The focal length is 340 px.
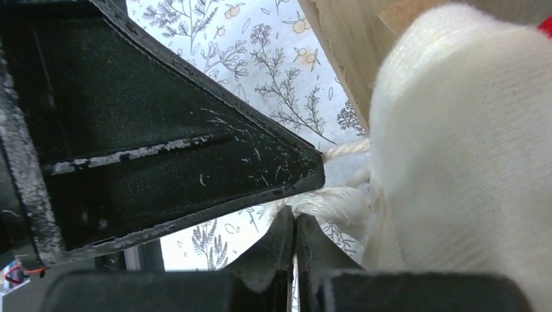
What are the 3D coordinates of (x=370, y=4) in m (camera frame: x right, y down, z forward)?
(0.021, -0.034, 0.074)

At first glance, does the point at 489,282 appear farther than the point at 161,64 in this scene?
No

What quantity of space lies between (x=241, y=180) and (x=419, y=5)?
69 mm

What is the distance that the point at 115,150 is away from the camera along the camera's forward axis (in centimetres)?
9.4

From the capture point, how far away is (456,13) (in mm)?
66

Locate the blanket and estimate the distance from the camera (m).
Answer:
[493, 199], 0.047 m

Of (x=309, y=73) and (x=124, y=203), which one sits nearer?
(x=124, y=203)

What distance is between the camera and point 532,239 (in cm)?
4.3

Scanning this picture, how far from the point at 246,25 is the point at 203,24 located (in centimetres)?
4.5

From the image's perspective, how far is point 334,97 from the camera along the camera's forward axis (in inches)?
8.49

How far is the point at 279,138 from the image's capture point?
11.1 centimetres

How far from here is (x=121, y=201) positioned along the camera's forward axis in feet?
0.321

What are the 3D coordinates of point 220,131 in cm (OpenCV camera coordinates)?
(-1.7, -0.8, 10.5)

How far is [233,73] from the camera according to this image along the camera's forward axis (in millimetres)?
259

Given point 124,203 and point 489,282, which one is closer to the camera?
point 489,282

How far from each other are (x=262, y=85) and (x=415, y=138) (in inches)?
7.57

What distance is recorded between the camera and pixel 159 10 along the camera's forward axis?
12.75 inches

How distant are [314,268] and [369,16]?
60 millimetres
